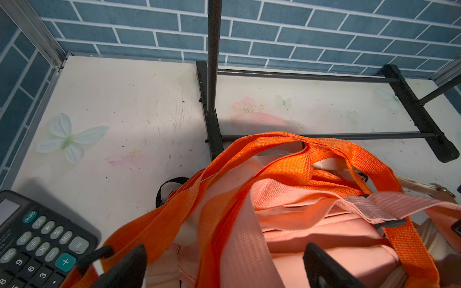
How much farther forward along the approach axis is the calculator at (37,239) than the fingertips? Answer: 3.4 in
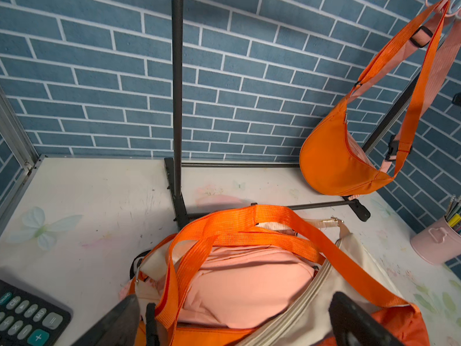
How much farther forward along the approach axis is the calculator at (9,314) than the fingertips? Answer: 4.4 in
